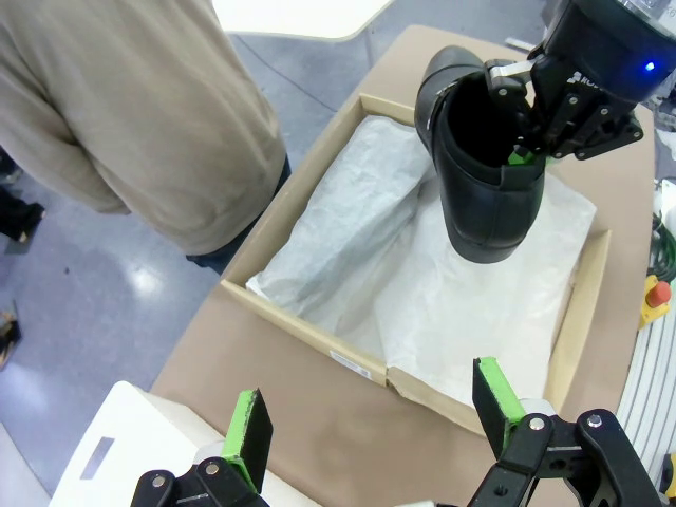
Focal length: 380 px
What distance separates the spot at pixel <199, 319> from the camera in mm?
Answer:
541 mm
dist the spot at pixel <221, 340> to the spot at pixel <495, 38> in mm?
Answer:
2443 mm
Compared with the spot at pixel <626, 243>, is the spot at pixel <495, 38> closer to the camera?
Answer:
No
